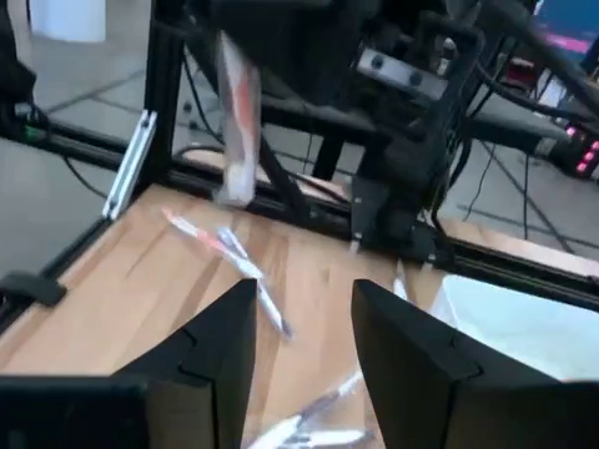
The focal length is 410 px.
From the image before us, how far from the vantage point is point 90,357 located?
0.330m

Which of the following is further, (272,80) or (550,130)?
(550,130)

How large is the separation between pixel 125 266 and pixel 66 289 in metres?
0.066

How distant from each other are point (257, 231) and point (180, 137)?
235 millimetres

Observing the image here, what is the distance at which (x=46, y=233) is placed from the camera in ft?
5.755

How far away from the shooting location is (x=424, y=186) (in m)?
0.538

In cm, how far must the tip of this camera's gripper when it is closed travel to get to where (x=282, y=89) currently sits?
12.0

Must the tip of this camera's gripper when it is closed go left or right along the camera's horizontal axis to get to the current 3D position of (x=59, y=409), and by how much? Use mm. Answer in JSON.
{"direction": "left", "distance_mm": 23}

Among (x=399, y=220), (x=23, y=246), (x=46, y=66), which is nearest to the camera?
(x=399, y=220)

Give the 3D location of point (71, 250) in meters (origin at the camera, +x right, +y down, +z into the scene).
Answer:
(-0.250, 0.028, 0.423)

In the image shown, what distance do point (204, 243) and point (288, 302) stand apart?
13.2cm

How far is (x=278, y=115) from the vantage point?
2.921ft

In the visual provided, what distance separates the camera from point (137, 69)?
378.7cm

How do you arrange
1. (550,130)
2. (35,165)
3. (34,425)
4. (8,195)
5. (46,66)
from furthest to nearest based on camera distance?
(46,66)
(35,165)
(8,195)
(550,130)
(34,425)

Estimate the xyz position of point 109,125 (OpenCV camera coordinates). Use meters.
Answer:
(-1.302, -0.679, 2.662)

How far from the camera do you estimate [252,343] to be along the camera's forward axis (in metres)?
0.091

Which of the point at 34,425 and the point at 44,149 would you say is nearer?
the point at 34,425

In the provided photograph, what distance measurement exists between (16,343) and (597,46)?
3.016ft

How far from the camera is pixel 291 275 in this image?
49.8 cm

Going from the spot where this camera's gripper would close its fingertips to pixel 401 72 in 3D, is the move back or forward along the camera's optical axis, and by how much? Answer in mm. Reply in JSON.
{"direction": "forward", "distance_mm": 89}

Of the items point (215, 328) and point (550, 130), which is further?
point (550, 130)

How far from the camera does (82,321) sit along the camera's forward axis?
0.356 m

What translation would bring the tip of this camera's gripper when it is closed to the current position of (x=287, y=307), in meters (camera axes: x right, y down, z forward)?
(-0.016, 0.073, 0.339)

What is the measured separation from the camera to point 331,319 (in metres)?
0.451

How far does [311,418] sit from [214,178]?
39.1 cm

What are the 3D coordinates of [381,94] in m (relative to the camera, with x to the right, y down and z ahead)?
(0.041, -0.067, 0.211)

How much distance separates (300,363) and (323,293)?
111mm
